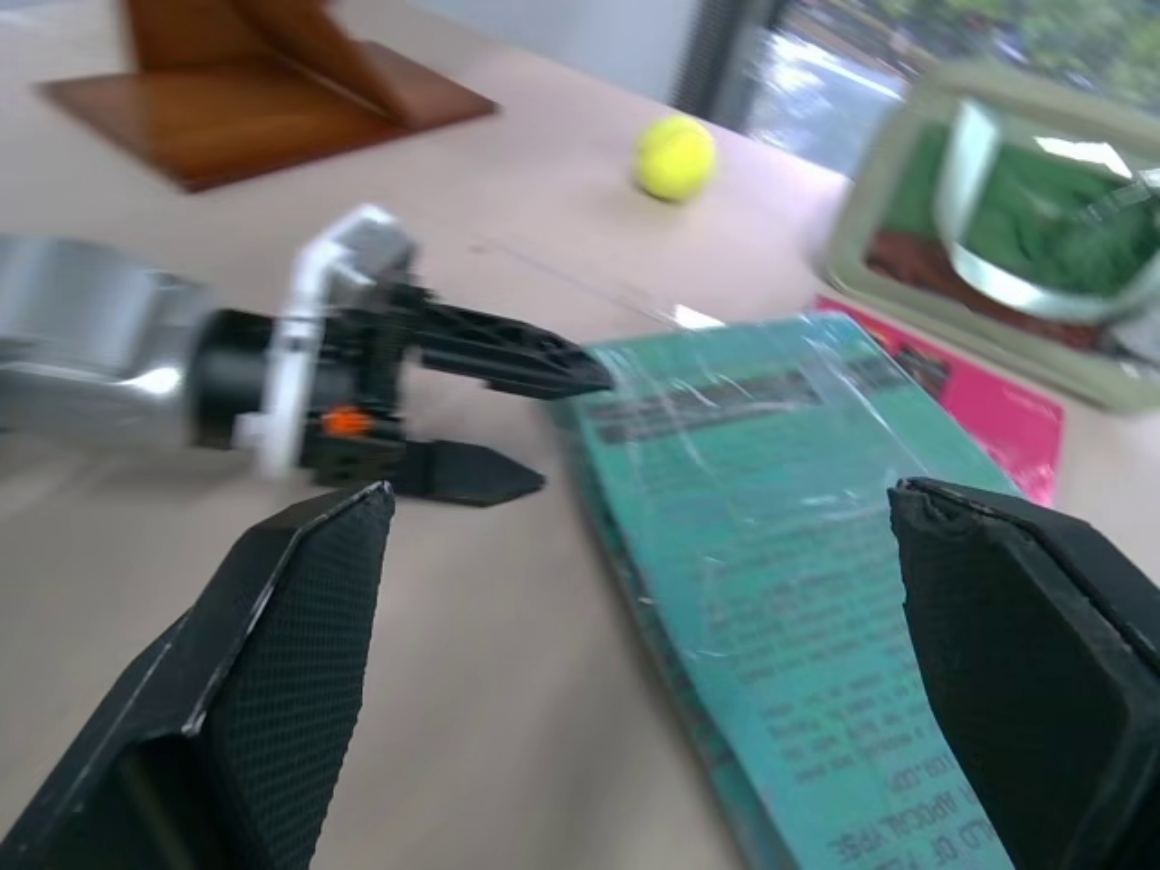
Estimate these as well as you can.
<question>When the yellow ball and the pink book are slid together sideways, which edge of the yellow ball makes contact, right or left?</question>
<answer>right</answer>
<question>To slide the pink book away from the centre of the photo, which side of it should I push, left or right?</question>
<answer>left</answer>
